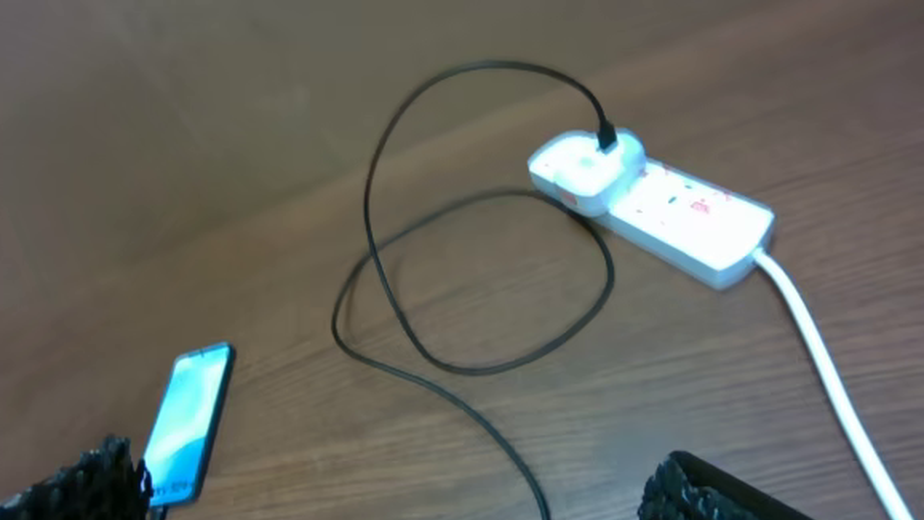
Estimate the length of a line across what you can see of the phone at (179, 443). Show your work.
Real size ~ 15.6 cm
Opposite edges: (164, 504), (203, 349)
Size in pixels = sqrt((203 - 164)**2 + (504 - 349)**2) = 160 px
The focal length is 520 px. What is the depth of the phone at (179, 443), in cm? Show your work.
Depth = focal length * real size / size in pixels = 520 * 15.6 / 160 = 50.7 cm
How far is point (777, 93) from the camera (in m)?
0.454
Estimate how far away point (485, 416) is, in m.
0.373
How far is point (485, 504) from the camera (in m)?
0.333
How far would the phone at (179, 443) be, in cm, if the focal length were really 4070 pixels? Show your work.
Depth = focal length * real size / size in pixels = 4070 * 15.6 / 160 = 396.8 cm
